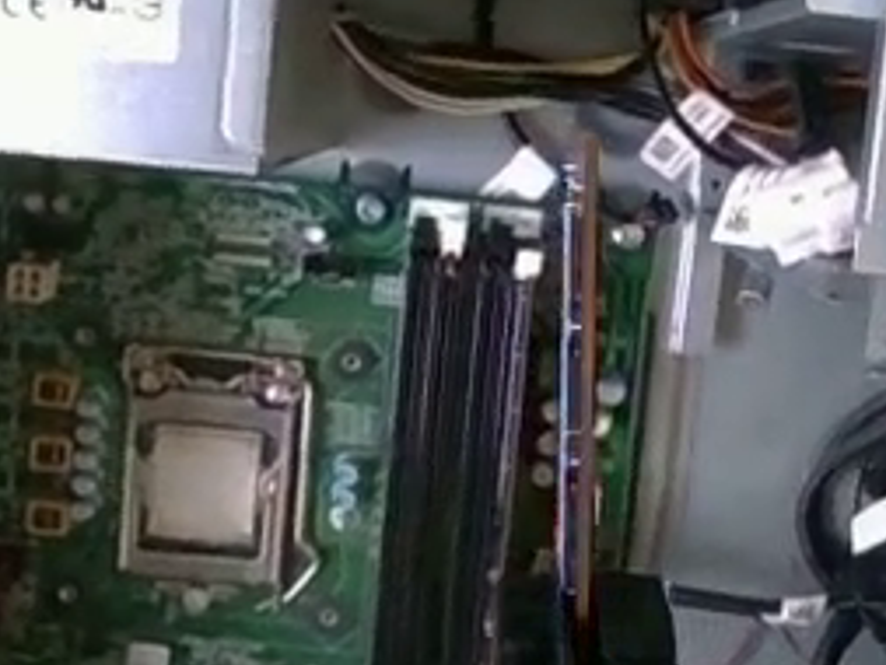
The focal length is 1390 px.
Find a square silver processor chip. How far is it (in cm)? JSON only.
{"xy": [215, 421], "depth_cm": 38.8}
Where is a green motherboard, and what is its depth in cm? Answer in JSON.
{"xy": [92, 439], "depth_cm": 38.6}
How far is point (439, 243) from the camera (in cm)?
37.4
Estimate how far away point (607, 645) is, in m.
0.145
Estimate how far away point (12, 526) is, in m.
0.395
